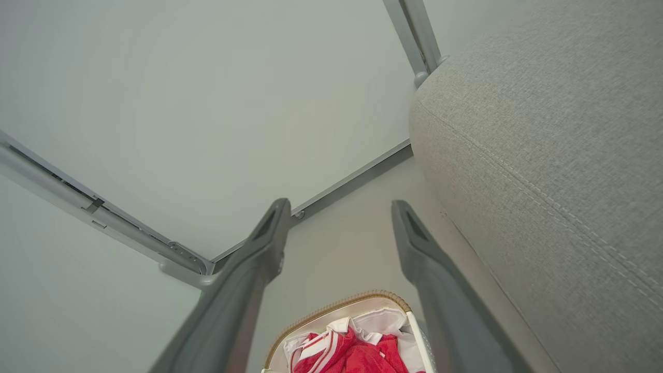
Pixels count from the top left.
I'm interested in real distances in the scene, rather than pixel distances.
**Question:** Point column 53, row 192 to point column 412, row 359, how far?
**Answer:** Just about 98.3 centimeters.

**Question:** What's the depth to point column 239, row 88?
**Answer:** That's 65.2 centimeters.

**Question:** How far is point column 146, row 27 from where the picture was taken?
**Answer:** Estimated at 54.0 centimeters.

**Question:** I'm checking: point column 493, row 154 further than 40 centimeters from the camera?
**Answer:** Nope.

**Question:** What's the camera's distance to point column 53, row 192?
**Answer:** Close to 66.6 centimeters.

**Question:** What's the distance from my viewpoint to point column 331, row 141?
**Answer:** Approximately 77.2 centimeters.

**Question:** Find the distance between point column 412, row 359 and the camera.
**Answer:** Maybe 43.0 centimeters.

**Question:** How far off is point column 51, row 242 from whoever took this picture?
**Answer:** That's 59.9 centimeters.

